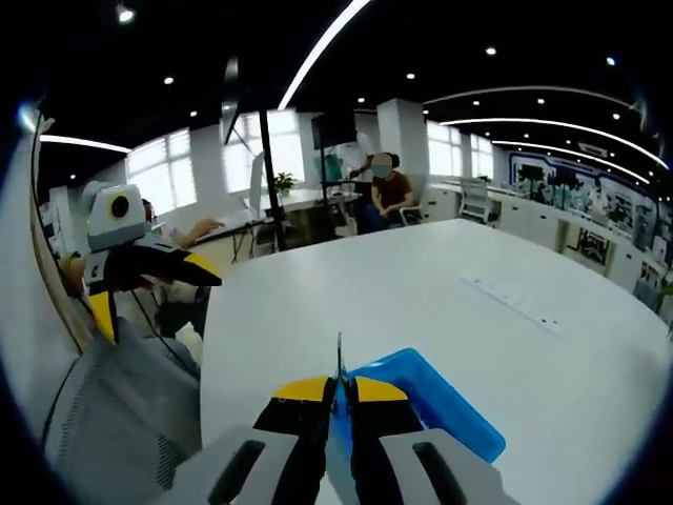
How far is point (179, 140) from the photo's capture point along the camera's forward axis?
9.037 ft

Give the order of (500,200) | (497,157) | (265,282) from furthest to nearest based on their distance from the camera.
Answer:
(497,157), (500,200), (265,282)

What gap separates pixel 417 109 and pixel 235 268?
4.33m

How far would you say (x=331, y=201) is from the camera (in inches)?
83.47

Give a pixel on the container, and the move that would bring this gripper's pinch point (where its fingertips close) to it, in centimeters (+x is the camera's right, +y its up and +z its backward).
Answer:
(442, 411), offset (10.6, -9.1, -5.8)

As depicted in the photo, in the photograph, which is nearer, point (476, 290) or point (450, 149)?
point (476, 290)

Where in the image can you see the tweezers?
(339, 359)

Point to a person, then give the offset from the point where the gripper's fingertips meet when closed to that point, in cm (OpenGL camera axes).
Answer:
(384, 189), offset (43.9, 84.9, -194.2)

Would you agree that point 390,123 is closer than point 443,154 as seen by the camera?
Yes

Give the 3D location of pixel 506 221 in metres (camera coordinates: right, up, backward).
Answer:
(1.950, 0.561, -2.012)

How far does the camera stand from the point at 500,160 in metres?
5.28

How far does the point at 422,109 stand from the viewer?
3212mm

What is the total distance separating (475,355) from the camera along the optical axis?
0.27 m

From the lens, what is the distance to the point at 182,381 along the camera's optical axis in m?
0.22

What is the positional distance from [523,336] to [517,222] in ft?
7.90

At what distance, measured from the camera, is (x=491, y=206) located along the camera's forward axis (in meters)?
2.26

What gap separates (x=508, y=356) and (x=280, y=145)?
4451 mm

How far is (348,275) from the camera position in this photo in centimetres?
53.7

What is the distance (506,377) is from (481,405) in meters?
0.07

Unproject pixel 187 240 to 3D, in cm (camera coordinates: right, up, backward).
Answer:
(-51.2, 9.8, -61.6)
